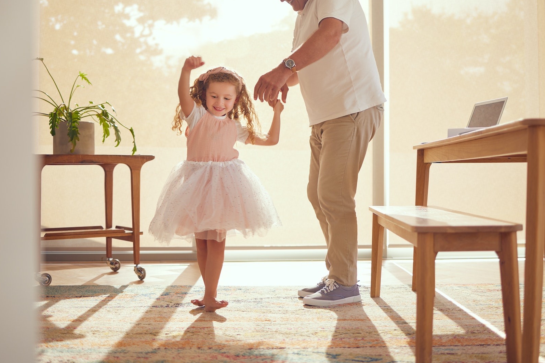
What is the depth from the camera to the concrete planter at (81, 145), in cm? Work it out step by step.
Edge pixels: (53, 137), (94, 137)
True size across the view ≈ 21.4 cm
Apparent size = 94 - 53 = 41 px
Focal length ≈ 470 px
Depth = focal length · true size / apparent size = 470 · 21.4 / 41 = 245.3 cm
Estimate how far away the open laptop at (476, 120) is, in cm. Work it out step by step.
Edge pixels: (447, 136), (507, 98)
True size across the view ≈ 31.3 cm
Apparent size = √((507 - 447)² + (136 - 98)²) = 71 px
Depth = focal length · true size / apparent size = 470 · 31.3 / 71 = 207.2 cm
